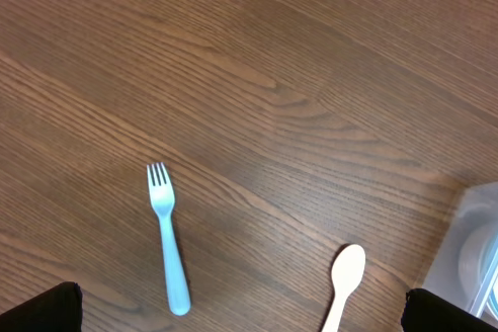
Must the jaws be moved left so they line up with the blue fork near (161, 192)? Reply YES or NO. YES
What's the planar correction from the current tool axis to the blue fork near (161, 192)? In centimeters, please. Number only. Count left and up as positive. [8.7, -8.9]
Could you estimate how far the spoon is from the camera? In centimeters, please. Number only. 34.6
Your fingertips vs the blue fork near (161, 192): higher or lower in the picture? lower
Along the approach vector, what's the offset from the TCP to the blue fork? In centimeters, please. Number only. 23.4
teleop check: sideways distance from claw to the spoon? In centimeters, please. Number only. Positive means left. -11.0
